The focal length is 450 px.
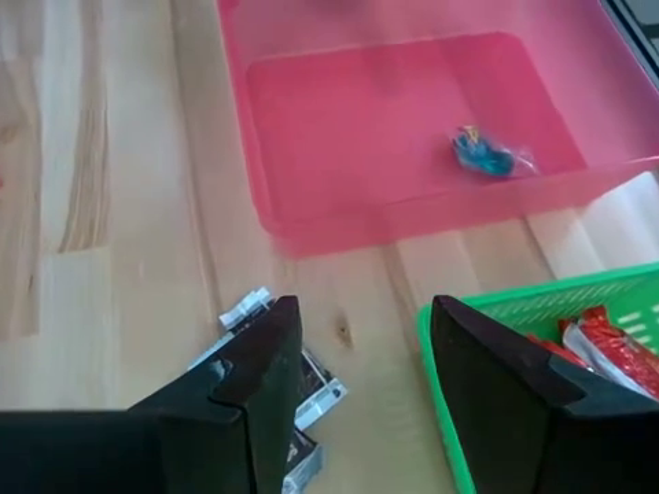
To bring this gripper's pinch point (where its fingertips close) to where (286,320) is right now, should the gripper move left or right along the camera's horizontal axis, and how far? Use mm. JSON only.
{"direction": "left", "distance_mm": 21}

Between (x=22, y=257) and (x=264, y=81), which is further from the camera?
(x=264, y=81)

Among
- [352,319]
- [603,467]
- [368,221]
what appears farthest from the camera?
[352,319]

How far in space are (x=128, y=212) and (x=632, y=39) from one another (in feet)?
1.36

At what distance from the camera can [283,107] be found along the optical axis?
33.0 cm

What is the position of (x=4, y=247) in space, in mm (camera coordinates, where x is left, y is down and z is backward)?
(200, 0, -276)

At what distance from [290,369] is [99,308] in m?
0.22

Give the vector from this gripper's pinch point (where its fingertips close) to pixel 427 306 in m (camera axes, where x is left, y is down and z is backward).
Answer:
(-0.036, 0.011, -0.108)

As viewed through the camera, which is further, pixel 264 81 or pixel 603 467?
pixel 264 81

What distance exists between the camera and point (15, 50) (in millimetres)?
337

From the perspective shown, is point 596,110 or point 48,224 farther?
point 596,110

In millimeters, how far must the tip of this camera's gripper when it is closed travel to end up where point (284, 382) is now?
35

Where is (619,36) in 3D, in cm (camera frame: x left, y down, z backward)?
(-18.9, -13.7, -28.4)

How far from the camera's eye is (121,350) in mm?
256

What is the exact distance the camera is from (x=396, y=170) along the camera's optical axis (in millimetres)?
313

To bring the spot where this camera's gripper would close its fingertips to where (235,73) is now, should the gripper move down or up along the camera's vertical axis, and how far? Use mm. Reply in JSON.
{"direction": "up", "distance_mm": 127}

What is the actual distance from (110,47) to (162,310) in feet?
0.72

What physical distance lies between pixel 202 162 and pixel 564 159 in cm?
26.0

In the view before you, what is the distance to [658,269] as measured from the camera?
9.10 inches

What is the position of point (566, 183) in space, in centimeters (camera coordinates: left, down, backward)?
(-13.8, -3.7, -25.8)

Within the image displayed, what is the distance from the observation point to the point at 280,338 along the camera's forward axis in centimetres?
8.1

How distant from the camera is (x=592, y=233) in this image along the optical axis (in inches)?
11.92

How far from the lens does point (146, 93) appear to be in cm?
32.8

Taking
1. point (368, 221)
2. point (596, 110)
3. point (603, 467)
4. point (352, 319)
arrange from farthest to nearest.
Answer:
1. point (596, 110)
2. point (352, 319)
3. point (368, 221)
4. point (603, 467)

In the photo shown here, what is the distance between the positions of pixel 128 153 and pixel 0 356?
0.477 feet

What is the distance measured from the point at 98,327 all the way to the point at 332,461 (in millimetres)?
154

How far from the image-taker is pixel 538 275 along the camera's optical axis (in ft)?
0.95
